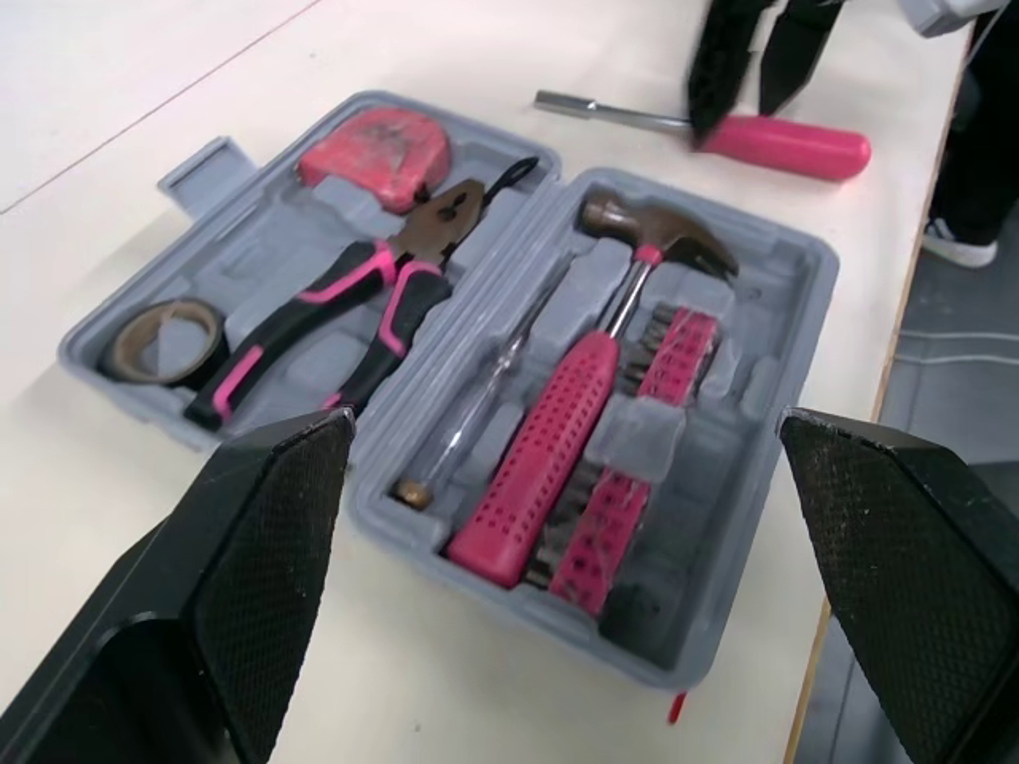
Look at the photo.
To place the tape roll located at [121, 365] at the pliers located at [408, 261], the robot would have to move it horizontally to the right in the image.
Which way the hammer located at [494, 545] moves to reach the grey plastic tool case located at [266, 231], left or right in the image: left.
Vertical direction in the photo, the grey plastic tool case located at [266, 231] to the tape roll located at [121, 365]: down.
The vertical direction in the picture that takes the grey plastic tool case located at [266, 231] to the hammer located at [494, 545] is down.
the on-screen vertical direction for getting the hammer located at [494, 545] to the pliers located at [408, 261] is up
